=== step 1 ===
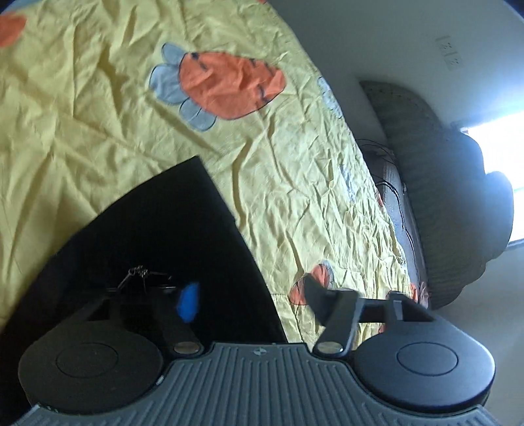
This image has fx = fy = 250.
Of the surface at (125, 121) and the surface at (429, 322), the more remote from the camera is the surface at (125, 121).
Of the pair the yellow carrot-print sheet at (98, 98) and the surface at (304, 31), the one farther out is the surface at (304, 31).
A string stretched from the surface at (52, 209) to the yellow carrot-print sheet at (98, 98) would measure 3.3 inches.
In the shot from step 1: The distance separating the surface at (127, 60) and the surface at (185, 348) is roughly 8.1 inches.
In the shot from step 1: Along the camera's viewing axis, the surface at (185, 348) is 2.4 inches out.
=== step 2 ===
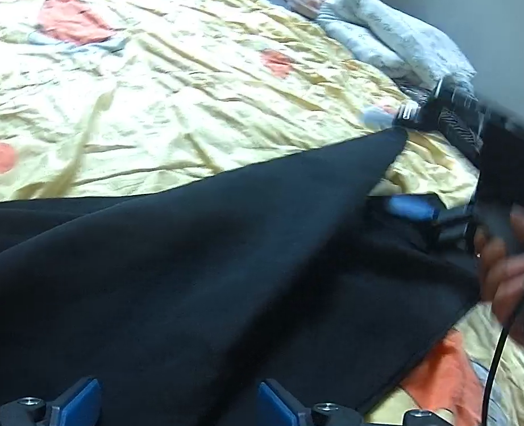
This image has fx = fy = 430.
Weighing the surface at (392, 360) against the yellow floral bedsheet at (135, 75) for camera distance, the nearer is the surface at (392, 360).
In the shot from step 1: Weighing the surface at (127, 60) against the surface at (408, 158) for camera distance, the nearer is the surface at (127, 60).
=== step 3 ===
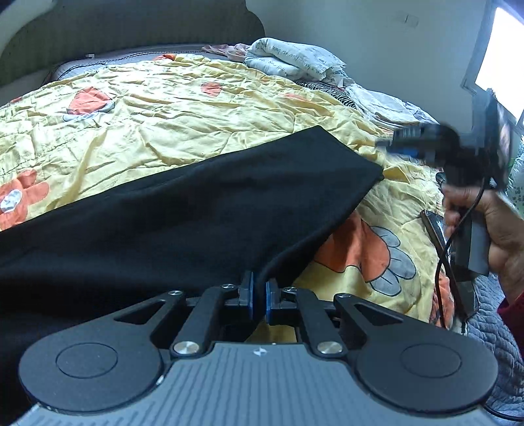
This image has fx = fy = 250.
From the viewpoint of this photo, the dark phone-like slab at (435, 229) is 9.9 inches away.
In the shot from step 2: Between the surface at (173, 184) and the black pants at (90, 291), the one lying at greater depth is the surface at (173, 184).
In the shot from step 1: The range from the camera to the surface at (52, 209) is 4.1 inches.
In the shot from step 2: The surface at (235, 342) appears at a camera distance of 7.0 inches.
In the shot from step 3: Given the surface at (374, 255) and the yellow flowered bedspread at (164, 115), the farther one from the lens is the yellow flowered bedspread at (164, 115).
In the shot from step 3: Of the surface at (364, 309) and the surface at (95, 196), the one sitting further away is the surface at (95, 196).
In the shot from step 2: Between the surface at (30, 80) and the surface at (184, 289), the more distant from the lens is the surface at (30, 80).
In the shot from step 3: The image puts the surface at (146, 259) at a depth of 6.1 inches.
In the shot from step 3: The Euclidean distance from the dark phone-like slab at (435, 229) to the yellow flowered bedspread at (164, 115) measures 16.2 inches.
